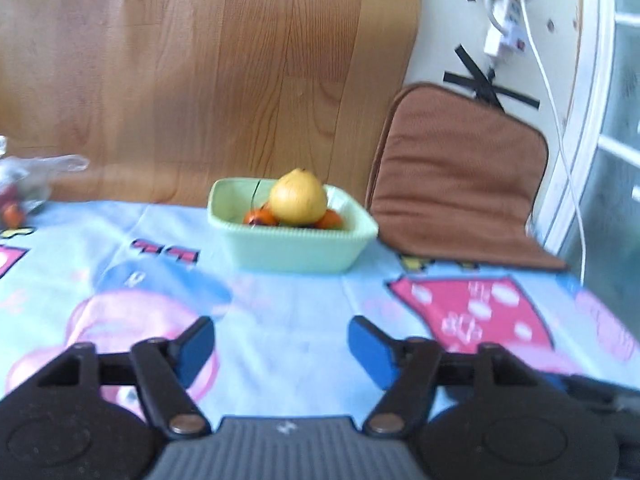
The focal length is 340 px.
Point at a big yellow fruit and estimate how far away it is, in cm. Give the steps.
Location: (296, 200)
Opposite edges: (274, 216), (321, 184)
Apparent size = √((321 − 274)² + (216 − 184)²) = 57 px
Physical size ≈ 6.1 cm
Depth = focal length × physical size ÷ apparent size = 340 × 6.1 ÷ 57 = 36.4 cm
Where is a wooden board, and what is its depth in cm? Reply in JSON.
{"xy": [183, 61], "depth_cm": 40.0}
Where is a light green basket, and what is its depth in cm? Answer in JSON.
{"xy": [267, 249], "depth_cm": 31.7}
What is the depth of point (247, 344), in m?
0.25
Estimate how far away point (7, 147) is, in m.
0.43
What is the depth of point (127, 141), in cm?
45.9
